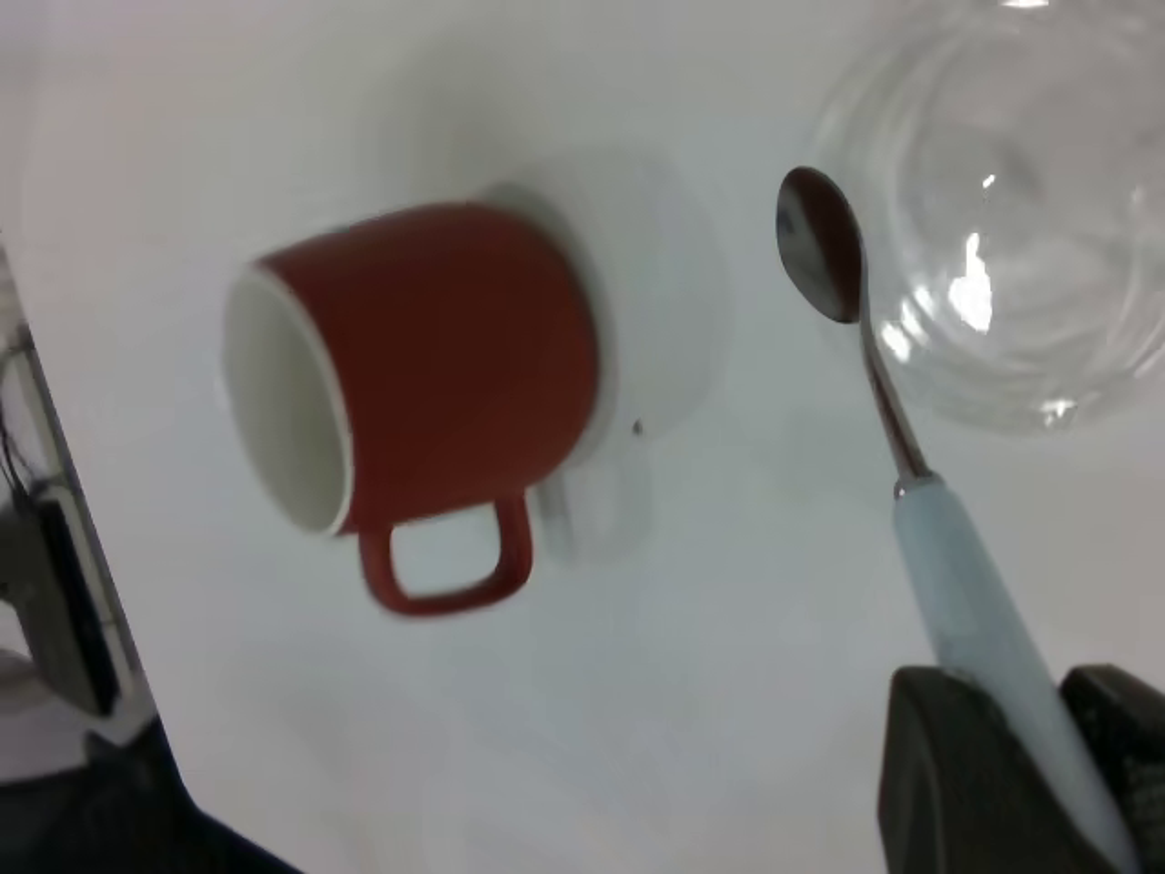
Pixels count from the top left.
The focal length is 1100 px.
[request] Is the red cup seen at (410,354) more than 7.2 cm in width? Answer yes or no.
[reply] Yes
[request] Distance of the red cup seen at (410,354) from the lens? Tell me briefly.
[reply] 28.7 cm or so.
